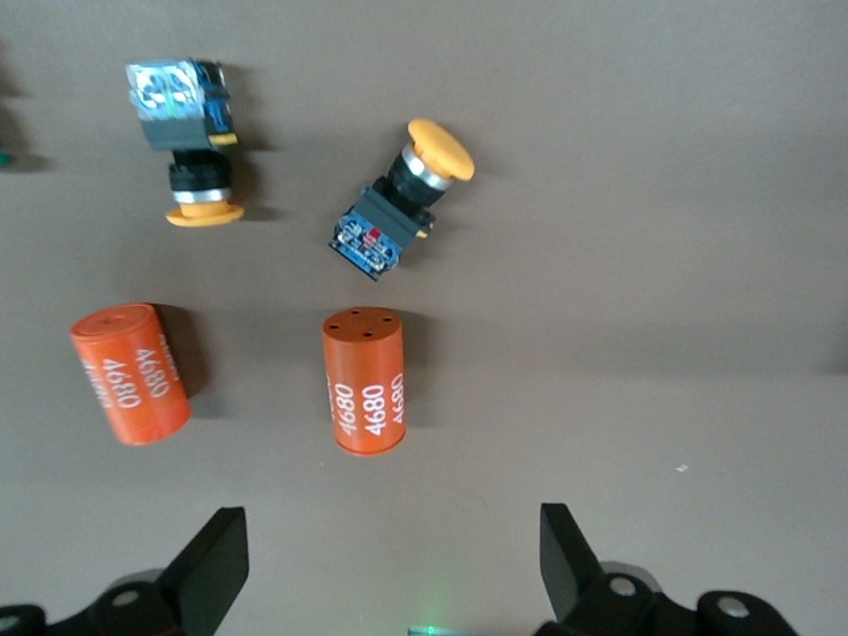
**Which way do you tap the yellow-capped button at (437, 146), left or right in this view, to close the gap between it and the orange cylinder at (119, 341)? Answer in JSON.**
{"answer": "left"}

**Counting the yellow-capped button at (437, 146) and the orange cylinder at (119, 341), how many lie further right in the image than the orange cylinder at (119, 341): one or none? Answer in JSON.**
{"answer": "one"}

